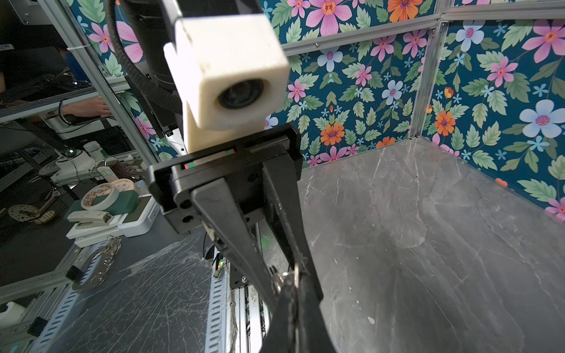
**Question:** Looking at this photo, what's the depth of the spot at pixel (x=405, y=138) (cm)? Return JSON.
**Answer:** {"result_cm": 90.3}

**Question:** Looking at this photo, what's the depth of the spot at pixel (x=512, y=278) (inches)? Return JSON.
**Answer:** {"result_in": 15.6}

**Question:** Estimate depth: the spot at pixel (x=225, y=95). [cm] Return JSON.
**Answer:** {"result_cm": 6.4}

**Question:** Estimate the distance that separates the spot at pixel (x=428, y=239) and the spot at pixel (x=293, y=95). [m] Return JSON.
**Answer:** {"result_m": 0.560}

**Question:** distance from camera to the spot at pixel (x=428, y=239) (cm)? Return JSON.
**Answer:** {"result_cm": 48.3}

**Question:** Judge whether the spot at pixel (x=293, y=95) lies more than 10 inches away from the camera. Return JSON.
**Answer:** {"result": true}

